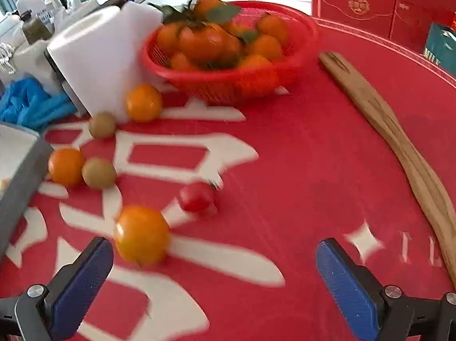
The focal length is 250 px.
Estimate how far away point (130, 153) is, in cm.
20.2
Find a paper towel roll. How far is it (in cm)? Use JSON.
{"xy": [95, 53], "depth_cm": 17.0}
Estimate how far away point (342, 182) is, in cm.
15.2
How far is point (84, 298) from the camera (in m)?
0.074
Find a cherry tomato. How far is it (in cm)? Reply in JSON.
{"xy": [199, 197], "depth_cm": 14.8}
